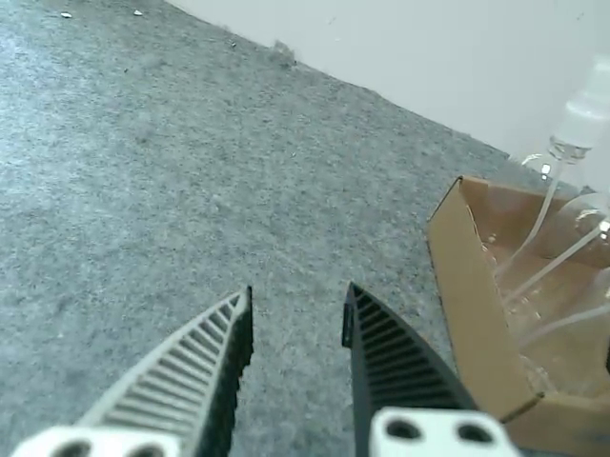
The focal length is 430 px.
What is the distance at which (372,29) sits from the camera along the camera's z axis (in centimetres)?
52.0

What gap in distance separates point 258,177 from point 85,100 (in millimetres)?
168

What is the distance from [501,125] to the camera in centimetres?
54.4

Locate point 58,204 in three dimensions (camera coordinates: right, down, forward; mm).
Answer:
(-166, -17, 302)

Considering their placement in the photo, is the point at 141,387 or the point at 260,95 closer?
the point at 141,387

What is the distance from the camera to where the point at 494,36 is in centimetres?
47.9

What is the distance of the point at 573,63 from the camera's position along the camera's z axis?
0.47 meters

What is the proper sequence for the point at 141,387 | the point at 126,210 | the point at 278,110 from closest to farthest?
the point at 141,387
the point at 126,210
the point at 278,110

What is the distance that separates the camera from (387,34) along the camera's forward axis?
0.52 metres

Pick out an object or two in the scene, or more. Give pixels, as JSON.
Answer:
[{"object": "box", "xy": [477, 294]}]

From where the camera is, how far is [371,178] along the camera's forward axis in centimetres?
43.1

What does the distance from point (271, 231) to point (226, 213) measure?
0.04m

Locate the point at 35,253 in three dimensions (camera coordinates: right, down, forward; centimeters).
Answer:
(-16.4, 1.6, 27.3)

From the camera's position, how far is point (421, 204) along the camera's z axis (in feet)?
1.40

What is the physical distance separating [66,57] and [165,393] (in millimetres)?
429

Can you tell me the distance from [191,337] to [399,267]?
0.907 feet

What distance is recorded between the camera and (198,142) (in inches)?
15.29

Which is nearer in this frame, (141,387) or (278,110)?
(141,387)
